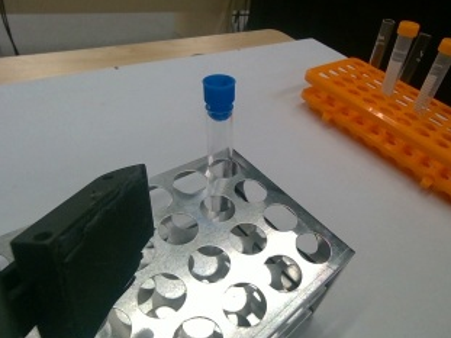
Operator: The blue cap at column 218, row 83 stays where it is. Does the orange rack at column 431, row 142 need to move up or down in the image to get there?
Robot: up
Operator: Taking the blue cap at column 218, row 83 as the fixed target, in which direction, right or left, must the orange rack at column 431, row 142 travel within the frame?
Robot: left
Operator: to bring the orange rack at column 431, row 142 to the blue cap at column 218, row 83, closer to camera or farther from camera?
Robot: closer
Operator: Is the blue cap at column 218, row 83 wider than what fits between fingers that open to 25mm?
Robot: No
